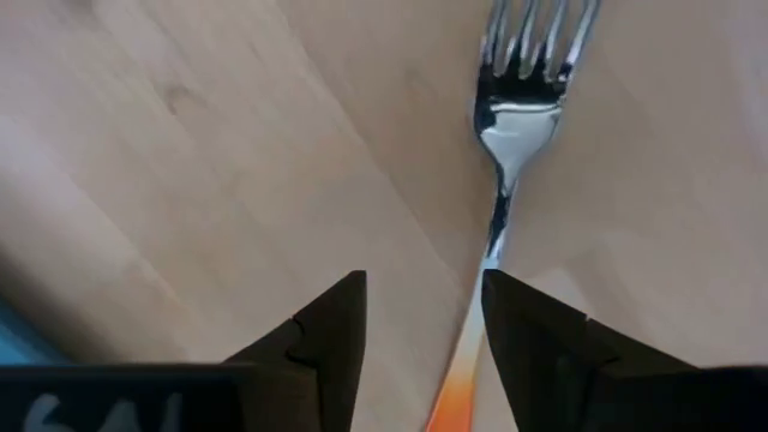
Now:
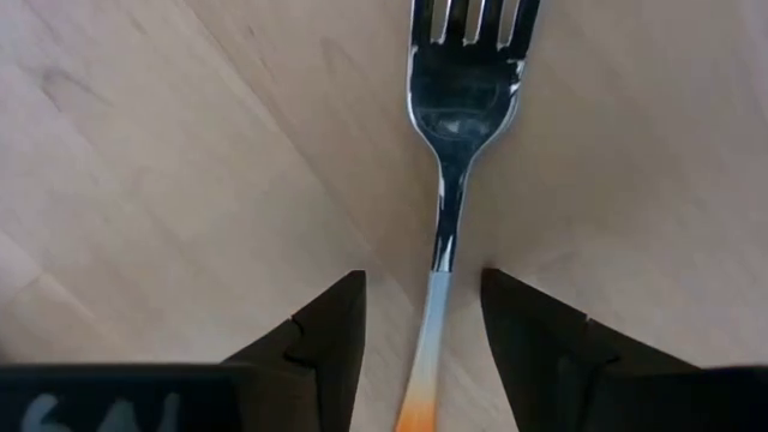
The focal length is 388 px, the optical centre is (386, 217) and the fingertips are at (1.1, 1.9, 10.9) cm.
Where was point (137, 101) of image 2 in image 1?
[243, 112]
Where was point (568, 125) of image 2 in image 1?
[600, 141]
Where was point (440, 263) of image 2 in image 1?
[490, 253]
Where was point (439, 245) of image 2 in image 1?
[491, 238]
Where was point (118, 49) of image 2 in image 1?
[234, 70]
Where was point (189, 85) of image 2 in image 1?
[289, 102]
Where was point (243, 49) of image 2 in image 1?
[338, 77]
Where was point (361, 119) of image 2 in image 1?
[431, 134]
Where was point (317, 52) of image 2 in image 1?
[400, 81]
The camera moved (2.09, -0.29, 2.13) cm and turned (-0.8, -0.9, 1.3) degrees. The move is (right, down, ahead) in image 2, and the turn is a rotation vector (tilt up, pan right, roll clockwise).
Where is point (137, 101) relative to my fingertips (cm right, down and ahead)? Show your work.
In image 1: (243, 112)
Lens distortion: small
Without the rotation = (243, 112) rotated by (0.8, 0.9, -1.3) degrees = (247, 110)
Shift in x = 247 - 137 = 110 px
Pixels from centre = 247 - 386 = -139 px
Depth = (focal length · move right - pixels from centre · move ahead) / shift = (388 · 2.09 - (-139) · 2.13) / 110 = (810.92 - (-296.07)) / 110 = 1106.99 / 110 = 10.1 cm
Right of the camera = (x - centre x) · depth / focal length = (137 - 386) · 10.1 / 388 = -6.5 cm
Down from the camera = (y - centre y) · depth / focal length = (101 - 217) · 10.1 / 388 = -3.0 cm
From the fingertips = (right, down, depth) - fingertips = (-6.5, -3.0, 10.1) - (1.1, 1.9, 10.9) = (-7.6, -4.9, -0.8) cm
Between the fingers? no
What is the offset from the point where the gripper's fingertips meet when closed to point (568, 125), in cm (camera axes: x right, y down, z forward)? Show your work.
In image 1: (600, 141)
Lens distortion: small
Without the rotation = (600, 141) rotated by (0.8, 0.9, -1.3) degrees = (607, 130)
Shift in x = 607 - 568 = 39 px
Pixels from centre = 607 - 386 = 221 px
Depth = (focal length · move right - pixels from centre · move ahead) / shift = (388 · 2.09 - 221 · 2.13) / 39 = (810.92 - 470.73) / 39 = 340.19 / 39 = 8.7 cm
Right of the camera = (x - centre x) · depth / focal length = (568 - 386) · 8.7 / 388 = 4.1 cm
Down from the camera = (y - centre y) · depth / focal length = (125 - 217) · 8.7 / 388 = -2.1 cm
From the fingertips = (right, down, depth) - fingertips = (4.1, -2.1, 8.7) - (1.1, 1.9, 10.9) = (3.0, -4.0, -2.2) cm
Between the fingers? no
